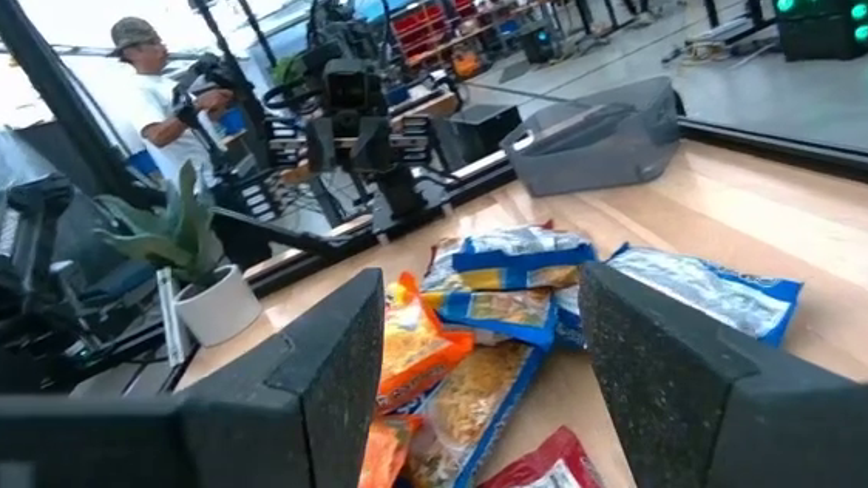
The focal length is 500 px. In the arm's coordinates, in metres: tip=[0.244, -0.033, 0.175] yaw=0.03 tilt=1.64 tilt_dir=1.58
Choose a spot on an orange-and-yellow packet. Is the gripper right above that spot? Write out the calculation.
Orange-and-yellow packet: pixel (425, 348)
Going straight down, the gripper lands: below the image
Gap right in the image ≈ -0.061 m
Gap up in the image ≈ 0.179 m
Image right, in the arm's axes = (cos(yaw), sin(yaw)) = (cos(0.03), sin(0.03)) = (1.000, 0.030)
Image up, in the arm's axes = (-sin(yaw), cos(yaw)) = (-0.030, 1.000)
Move = gap right · image right + gap up · image up = -0.061 · (1.000, 0.030) + 0.179 · (-0.030, 1.000) = (-0.066, 0.177) m
Goal = tip + move = (0.244, -0.033) + (-0.066, 0.177) = (0.178, 0.144) m
Distance to move = √((-0.066)² + 0.177²) = 0.189 m
Lined up (within 0.02 m)? 0.189 ≥ 0.02, so no
